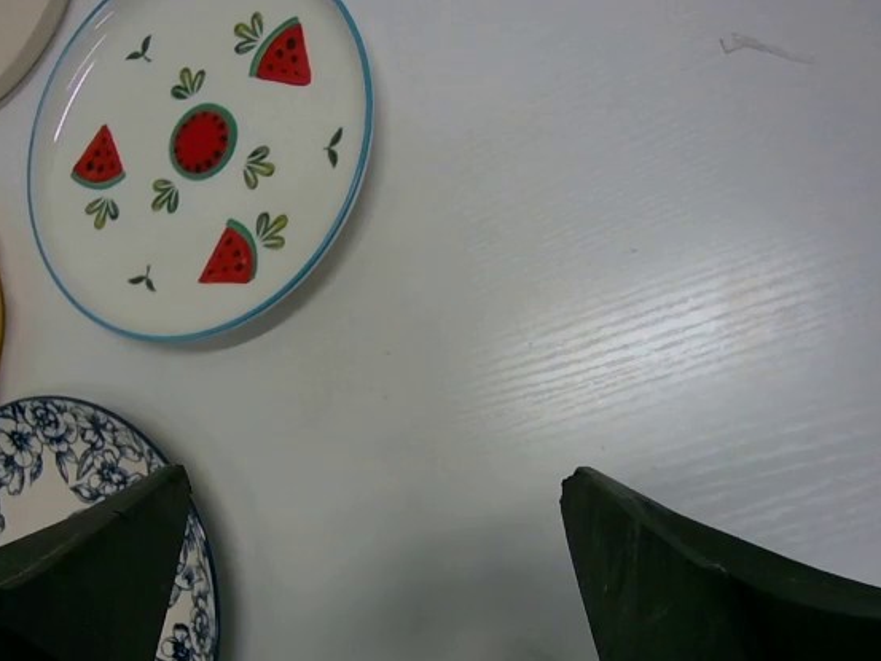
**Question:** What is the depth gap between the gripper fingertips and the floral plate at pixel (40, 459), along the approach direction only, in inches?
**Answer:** 4.6 in

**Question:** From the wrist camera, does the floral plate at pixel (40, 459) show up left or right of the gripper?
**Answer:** left

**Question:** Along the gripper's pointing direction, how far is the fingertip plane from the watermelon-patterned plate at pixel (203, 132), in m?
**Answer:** 0.235 m

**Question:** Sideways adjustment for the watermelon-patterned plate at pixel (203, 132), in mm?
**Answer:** 91 mm left

